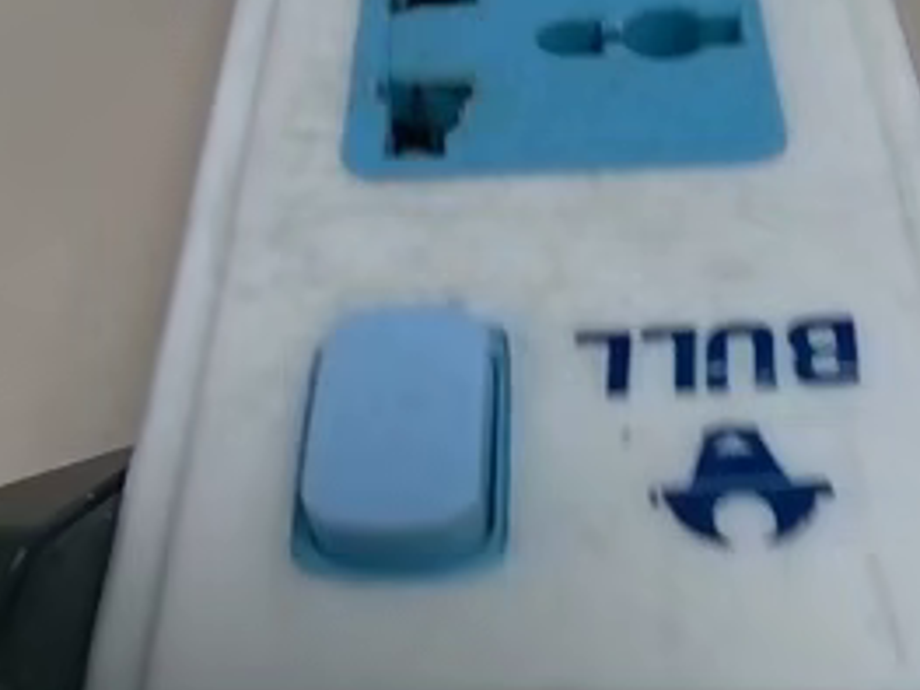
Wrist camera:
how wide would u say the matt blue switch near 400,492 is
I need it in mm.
12
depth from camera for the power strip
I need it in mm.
80
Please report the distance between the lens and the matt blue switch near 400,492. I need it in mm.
79
